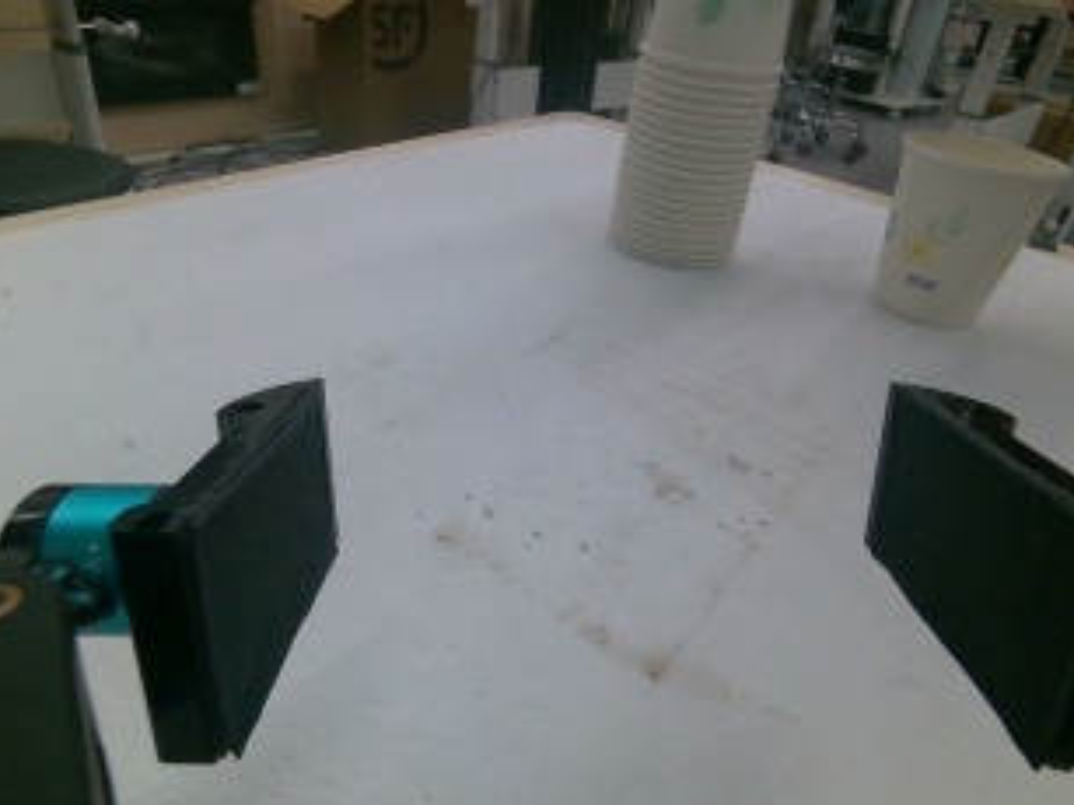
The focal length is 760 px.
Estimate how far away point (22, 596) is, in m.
0.06
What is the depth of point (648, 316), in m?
0.36
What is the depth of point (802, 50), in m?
3.73
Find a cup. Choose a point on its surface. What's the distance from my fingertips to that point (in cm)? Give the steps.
Where the fingertips would meet: pixel (600, 469), depth ≈ 11.4 cm
Cup: pixel (974, 183), depth ≈ 33.7 cm
Ahead = object depth − fingertip depth = 33.7 − 11.4 = 22.3 cm
Right of the fingertips ≈ 18.6 cm
Down from the fingertips ≈ -11.3 cm
Straight-line distance = √(ahead² + right² + down²) = √(22.3² + 18.6² + (-11.3)²) = 31.2 cm
